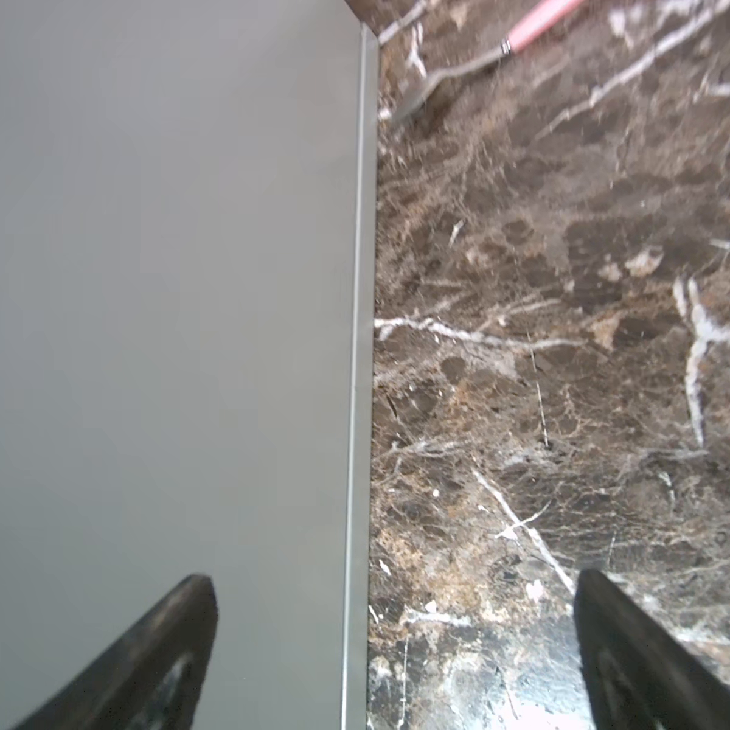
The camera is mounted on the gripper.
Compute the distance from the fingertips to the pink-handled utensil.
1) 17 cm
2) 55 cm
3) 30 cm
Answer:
3)
